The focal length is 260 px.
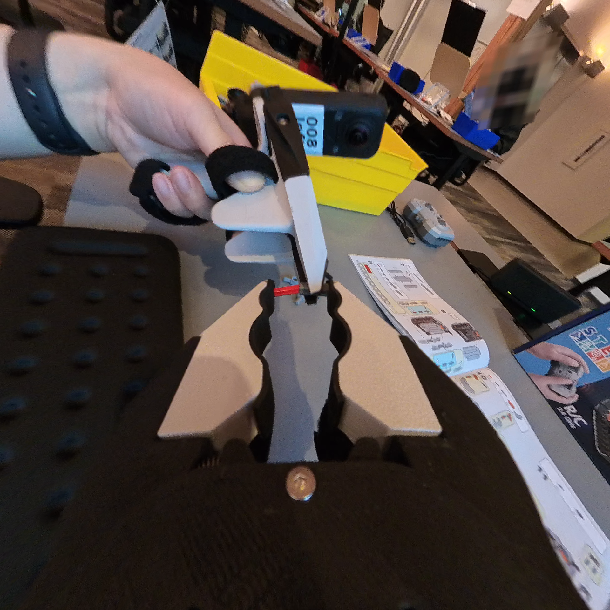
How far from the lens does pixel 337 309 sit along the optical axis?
108mm

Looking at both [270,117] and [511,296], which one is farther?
[511,296]

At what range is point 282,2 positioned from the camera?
134.5 cm

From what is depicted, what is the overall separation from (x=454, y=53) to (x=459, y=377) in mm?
2525

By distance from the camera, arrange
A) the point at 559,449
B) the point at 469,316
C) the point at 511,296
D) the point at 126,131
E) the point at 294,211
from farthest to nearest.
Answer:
the point at 511,296 → the point at 469,316 → the point at 559,449 → the point at 126,131 → the point at 294,211

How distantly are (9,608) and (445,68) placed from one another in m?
2.822

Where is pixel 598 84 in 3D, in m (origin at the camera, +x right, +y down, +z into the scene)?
(5.582, -4.199, 4.864)

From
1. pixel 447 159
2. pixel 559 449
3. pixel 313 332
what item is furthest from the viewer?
pixel 447 159

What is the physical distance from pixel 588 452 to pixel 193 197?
0.481 metres

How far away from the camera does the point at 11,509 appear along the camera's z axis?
100 millimetres

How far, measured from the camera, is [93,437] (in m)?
0.122

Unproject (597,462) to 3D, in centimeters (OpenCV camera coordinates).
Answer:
(32.7, 17.6, 28.6)

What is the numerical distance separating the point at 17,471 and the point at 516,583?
16.9cm

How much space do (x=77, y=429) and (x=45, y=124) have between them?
0.594ft

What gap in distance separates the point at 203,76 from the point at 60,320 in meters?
0.411

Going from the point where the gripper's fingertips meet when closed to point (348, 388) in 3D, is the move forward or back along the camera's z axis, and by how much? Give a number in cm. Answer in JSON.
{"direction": "back", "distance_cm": 7.9}

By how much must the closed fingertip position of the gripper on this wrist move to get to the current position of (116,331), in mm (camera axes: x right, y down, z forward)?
(-112, 29, 0)

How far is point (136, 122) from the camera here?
0.511 ft

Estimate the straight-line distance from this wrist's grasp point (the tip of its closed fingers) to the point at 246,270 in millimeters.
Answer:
117

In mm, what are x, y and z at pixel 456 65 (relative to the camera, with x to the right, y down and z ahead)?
(1071, -1695, 1810)

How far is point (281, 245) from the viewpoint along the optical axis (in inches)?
6.78

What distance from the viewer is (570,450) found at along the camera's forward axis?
0.287 metres

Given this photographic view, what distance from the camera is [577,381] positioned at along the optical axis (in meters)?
0.300

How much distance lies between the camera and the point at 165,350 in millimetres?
159

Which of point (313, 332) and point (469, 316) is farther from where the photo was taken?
point (469, 316)

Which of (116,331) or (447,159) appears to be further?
(447,159)

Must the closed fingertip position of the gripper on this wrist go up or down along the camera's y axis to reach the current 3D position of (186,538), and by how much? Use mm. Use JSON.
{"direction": "down", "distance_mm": 53}
